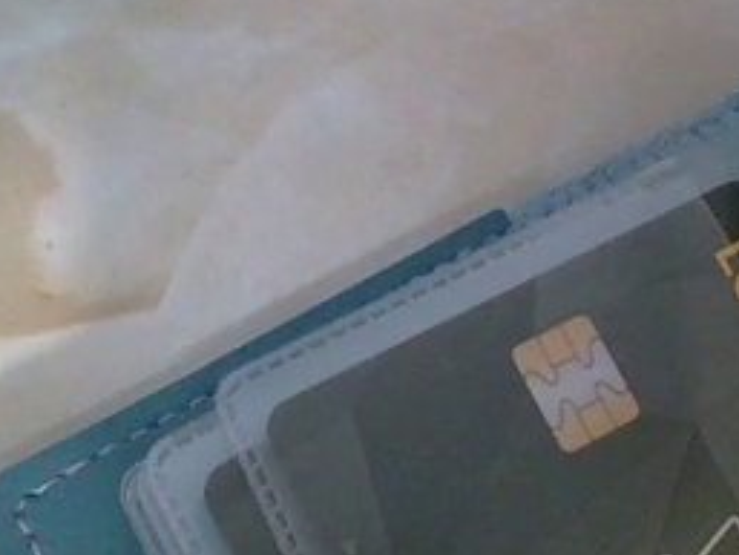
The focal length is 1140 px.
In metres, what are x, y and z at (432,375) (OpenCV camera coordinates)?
(0.006, 0.009, 0.104)

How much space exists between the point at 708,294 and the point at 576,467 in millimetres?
23

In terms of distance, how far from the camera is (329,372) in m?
0.103

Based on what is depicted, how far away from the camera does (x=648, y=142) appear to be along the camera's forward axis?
125 millimetres

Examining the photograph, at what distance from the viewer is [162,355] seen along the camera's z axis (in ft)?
0.363

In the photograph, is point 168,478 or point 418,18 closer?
point 168,478

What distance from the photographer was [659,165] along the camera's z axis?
0.118m

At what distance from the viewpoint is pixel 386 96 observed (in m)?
0.122

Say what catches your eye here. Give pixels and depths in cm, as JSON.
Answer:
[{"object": "black credit card", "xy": [539, 429], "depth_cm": 10.4}]

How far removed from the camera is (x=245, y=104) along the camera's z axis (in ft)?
0.390

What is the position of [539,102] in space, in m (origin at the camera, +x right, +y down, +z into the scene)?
(0.019, -0.020, 0.125)

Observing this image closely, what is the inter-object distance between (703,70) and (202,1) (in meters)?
0.057

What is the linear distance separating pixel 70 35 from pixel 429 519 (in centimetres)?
6.1

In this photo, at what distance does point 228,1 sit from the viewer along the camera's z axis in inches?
4.79

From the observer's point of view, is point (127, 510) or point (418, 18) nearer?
point (127, 510)

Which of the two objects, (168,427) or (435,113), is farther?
(435,113)

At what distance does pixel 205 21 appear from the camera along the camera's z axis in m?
0.121
